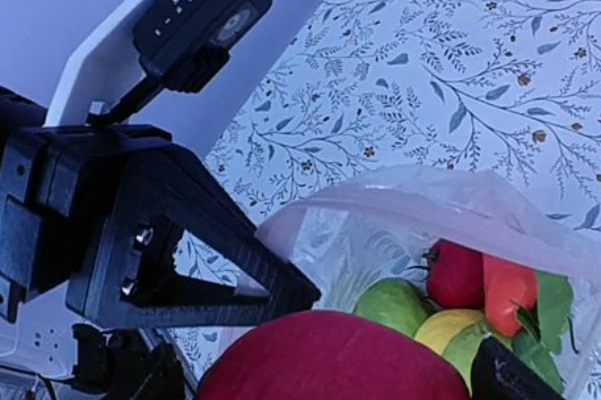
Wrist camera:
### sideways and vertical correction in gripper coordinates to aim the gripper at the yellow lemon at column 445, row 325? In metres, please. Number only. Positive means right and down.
(0.096, 0.180)

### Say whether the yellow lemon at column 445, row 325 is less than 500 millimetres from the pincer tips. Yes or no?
yes

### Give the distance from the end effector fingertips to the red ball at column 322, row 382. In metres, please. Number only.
0.013

